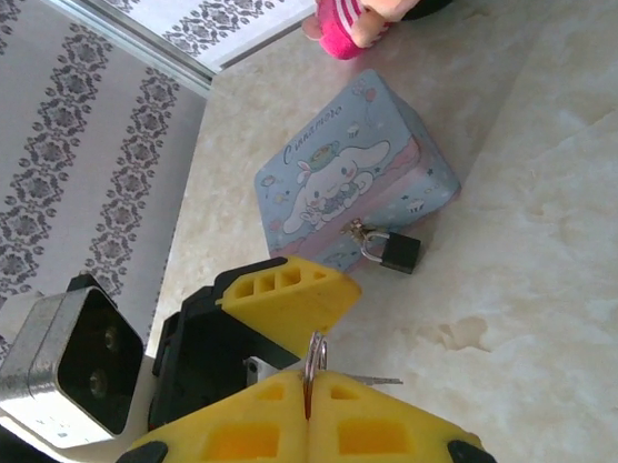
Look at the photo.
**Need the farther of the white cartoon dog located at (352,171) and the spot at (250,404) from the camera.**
My answer is the white cartoon dog located at (352,171).

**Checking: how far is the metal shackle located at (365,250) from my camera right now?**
I'd estimate 387 millimetres.

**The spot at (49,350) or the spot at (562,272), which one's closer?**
The spot at (49,350), by the look of it.

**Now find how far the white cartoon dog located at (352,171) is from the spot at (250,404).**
Roughly 316 millimetres in a straight line.

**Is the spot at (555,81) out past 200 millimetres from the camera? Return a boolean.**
true

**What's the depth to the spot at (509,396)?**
I'd estimate 310 millimetres.

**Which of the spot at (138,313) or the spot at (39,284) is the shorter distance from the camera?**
Should be the spot at (39,284).

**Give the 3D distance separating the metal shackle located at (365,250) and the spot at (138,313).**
It's about 527 millimetres.

